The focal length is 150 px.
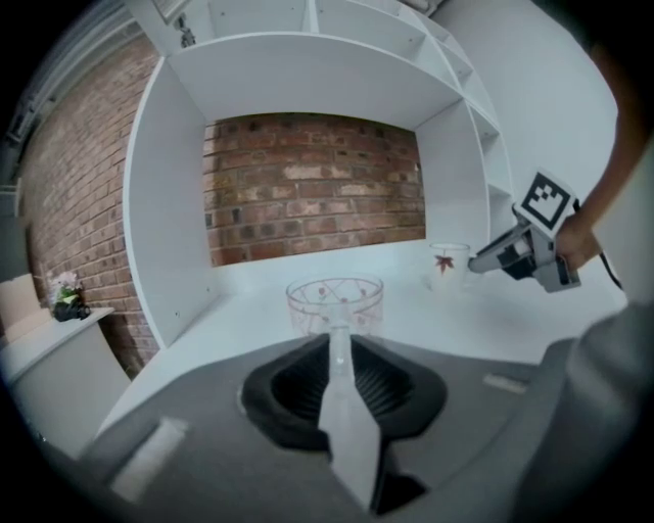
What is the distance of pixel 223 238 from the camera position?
0.41 meters

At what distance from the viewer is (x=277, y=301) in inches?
12.48

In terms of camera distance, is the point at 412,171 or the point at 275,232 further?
the point at 412,171

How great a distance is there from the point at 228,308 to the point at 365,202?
51.6 cm

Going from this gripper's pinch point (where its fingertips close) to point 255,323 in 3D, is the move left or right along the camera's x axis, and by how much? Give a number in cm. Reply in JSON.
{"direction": "left", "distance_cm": 14.2}

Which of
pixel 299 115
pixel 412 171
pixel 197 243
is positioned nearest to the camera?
pixel 197 243

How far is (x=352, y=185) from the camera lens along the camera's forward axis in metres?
0.50

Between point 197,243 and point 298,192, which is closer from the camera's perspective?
point 197,243

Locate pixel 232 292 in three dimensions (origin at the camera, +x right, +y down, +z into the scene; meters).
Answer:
(-0.270, 0.091, 0.367)

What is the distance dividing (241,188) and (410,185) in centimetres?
62.6

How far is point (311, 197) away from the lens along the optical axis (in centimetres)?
46.9

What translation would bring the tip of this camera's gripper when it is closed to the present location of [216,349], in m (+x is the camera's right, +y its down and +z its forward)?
(-0.175, 0.077, 0.061)

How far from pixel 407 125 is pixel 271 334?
0.73 m

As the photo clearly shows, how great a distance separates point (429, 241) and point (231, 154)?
727 millimetres

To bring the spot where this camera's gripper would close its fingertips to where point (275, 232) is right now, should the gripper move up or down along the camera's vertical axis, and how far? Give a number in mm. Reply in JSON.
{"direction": "up", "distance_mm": 135}

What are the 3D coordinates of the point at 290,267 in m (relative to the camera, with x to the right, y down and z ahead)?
(-0.113, 0.022, 0.402)

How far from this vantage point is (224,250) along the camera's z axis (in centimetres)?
41.7

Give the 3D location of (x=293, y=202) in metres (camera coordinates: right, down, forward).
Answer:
(-0.122, -0.174, 0.456)

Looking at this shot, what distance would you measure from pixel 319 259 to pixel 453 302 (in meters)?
0.33

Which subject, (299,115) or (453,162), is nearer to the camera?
(453,162)

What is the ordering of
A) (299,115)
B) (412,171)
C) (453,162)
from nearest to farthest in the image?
(453,162)
(299,115)
(412,171)

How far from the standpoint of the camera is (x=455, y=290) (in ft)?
0.84

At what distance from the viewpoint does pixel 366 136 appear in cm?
48.2

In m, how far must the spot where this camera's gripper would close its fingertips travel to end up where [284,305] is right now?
0.22

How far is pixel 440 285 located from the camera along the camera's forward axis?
265mm

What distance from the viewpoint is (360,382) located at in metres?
0.09

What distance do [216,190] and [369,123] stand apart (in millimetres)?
593
